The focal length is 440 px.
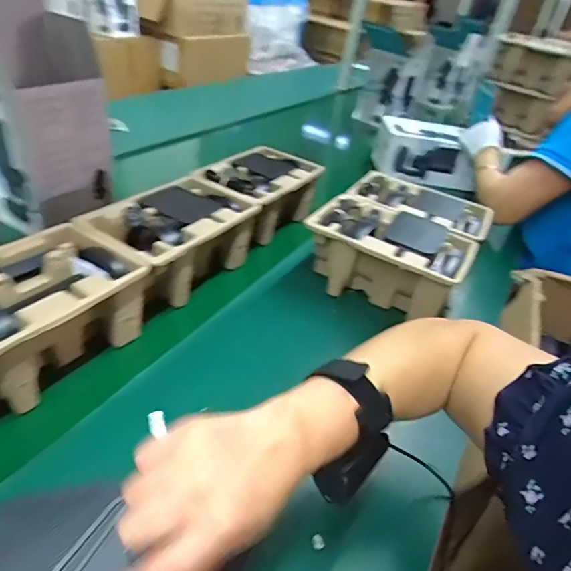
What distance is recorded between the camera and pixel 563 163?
2.606 feet

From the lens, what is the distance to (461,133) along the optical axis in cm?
113.5

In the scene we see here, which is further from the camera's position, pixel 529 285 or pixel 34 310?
pixel 529 285

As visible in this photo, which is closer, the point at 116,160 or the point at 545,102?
the point at 545,102

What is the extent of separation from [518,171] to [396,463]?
67.2 cm

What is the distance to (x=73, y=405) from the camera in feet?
1.59

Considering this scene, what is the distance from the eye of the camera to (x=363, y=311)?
0.66 m

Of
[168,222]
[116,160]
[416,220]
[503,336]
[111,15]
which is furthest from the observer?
[116,160]

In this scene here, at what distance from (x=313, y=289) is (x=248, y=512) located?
1.530ft

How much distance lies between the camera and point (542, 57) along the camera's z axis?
142.0cm

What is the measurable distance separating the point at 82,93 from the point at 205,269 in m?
0.30

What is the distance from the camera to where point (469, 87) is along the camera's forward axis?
213.8 centimetres

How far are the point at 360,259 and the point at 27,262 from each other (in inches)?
16.91

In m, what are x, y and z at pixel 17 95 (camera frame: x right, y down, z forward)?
(-0.352, -0.248, 0.574)

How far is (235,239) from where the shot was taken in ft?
2.24

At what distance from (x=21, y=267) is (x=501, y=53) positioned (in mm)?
1614

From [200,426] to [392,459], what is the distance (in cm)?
26.2

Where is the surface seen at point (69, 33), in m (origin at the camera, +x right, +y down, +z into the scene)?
(-0.332, -0.386, 0.672)

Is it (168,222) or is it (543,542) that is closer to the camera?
(543,542)

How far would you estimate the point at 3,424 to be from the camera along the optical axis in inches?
17.32

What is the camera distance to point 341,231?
0.64 m

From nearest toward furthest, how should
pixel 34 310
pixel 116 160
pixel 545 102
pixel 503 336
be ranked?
pixel 503 336
pixel 34 310
pixel 545 102
pixel 116 160

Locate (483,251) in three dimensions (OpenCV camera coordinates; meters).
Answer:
(0.400, -0.068, 0.886)
